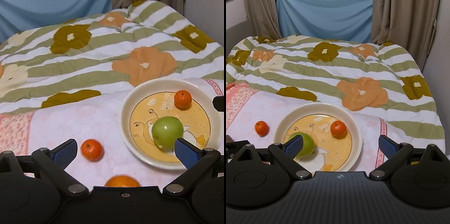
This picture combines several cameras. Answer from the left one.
The z-distance from the camera to the larger orange @ x=122, y=181 is 217 mm.
Relative to the camera, the flowered striped quilt @ x=84, y=55 sits at a depth of 772 mm.
Relative to the camera, the cream plate @ x=128, y=109 sits at a depth of 328 mm.
Edge to edge, the small orange @ x=183, y=99 spans 37 mm.
